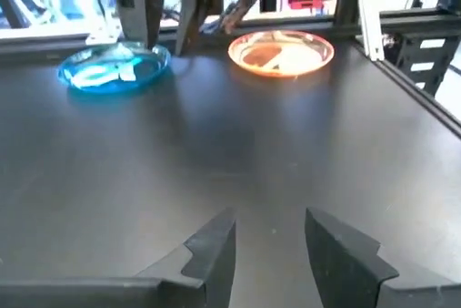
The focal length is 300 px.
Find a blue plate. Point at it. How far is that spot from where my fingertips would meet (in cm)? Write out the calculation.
Where the fingertips would meet: at (269, 218), depth ≈ 11.0 cm
Blue plate: at (111, 68), depth ≈ 42.5 cm
Forward = object depth - fingertip depth = 42.5 - 11.0 = 31.5 cm
Right of the fingertips ≈ -20.1 cm
Down from the fingertips ≈ -16.1 cm
Total distance = √(forward² + right² + down²) = √(31.5² + (-20.1)² + (-16.1)²) = 40.7 cm
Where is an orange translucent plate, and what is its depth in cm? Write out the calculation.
Pixel: (277, 54)
Edges: (228, 53), (334, 53)
Apparent size = 334 - 228 = 106 px
Real size ≈ 15.6 cm
Depth = focal length · real size / apparent size = 300 · 15.6 / 106 = 44.2 cm
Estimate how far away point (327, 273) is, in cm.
8.4
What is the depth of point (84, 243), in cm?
21.7
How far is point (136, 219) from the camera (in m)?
0.234
